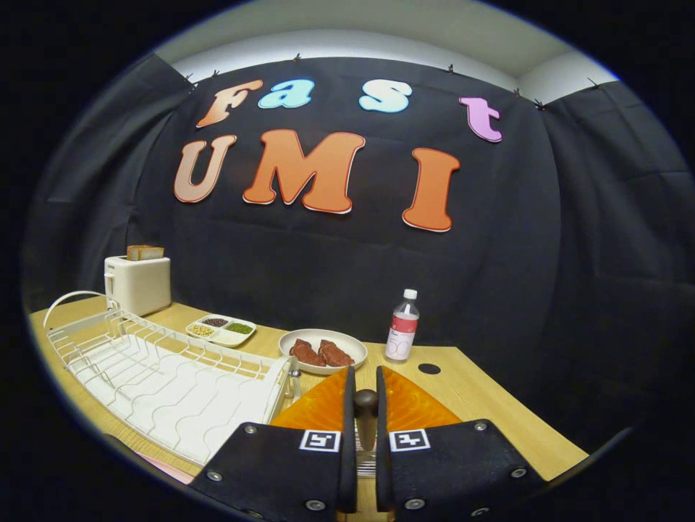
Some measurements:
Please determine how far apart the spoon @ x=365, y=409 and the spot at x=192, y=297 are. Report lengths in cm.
Just about 79.4cm.
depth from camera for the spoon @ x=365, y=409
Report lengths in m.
Around 0.097m.
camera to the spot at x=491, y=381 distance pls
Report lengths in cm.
The depth is 37.6cm.
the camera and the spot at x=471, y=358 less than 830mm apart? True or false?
true
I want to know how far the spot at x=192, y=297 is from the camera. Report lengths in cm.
The camera is 67.7cm from the spot at x=192, y=297.
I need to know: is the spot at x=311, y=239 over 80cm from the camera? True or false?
false
